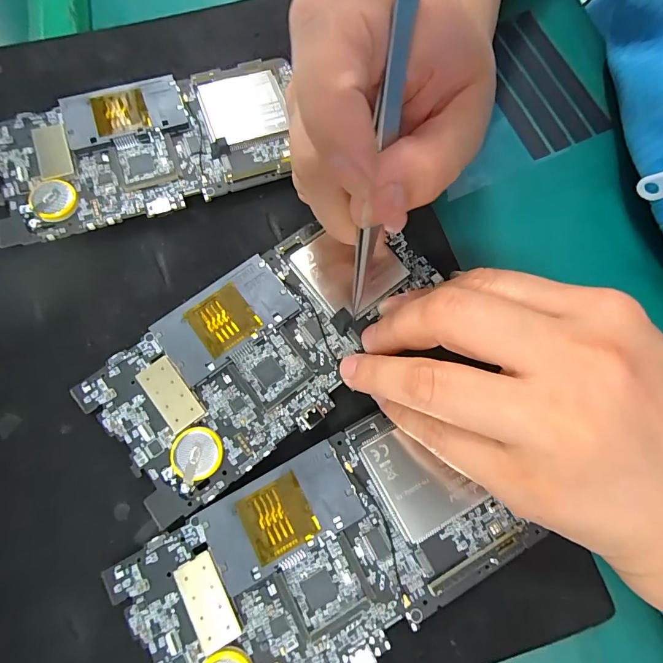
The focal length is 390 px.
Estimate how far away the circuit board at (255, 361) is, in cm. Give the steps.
Opposite edges: (133, 468), (423, 257)
Real span ≈ 15.6 cm
Apparent span = √((423 − 133)² + (468 − 257)²) = 359 px
Depth = focal length × real span / apparent span = 390 × 15.6 / 359 = 16.9 cm
